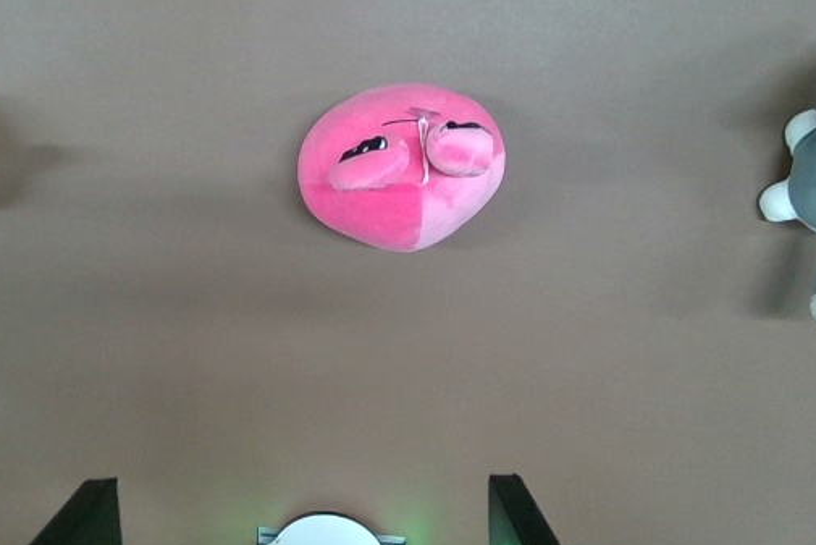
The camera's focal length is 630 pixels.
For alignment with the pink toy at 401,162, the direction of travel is right.
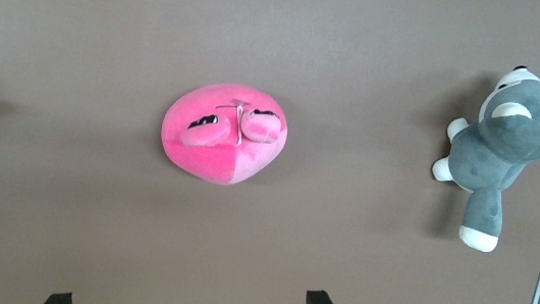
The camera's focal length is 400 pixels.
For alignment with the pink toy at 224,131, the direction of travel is right.
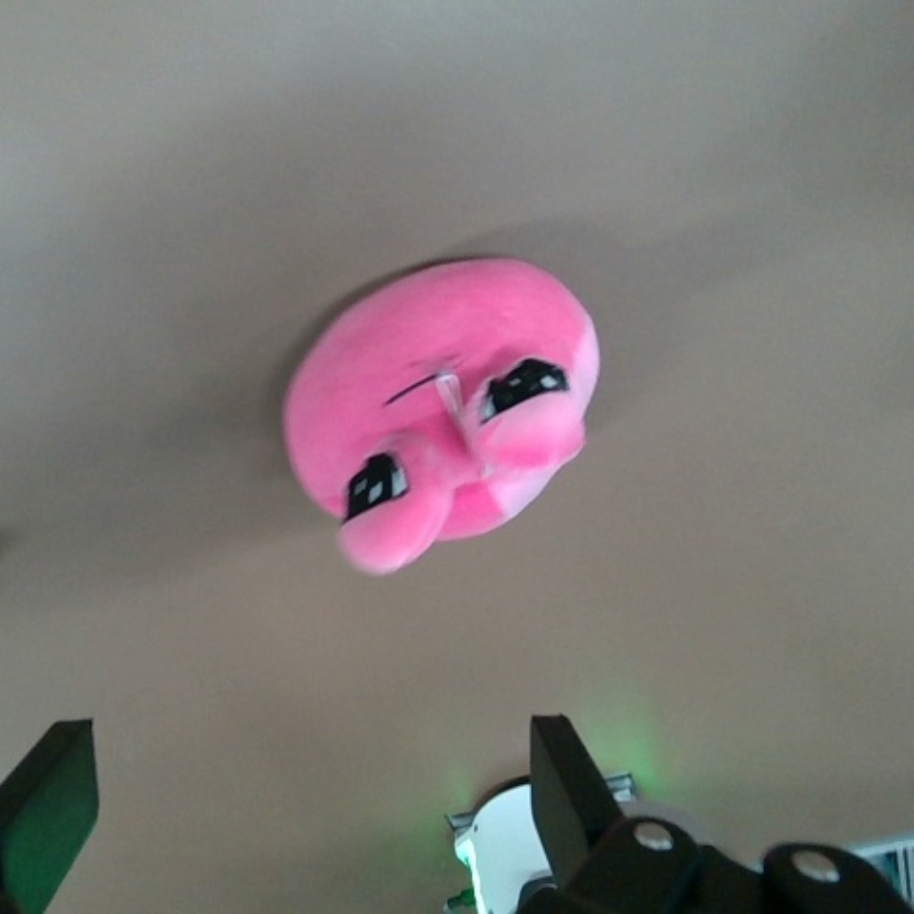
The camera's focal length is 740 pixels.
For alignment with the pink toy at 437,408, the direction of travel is right.
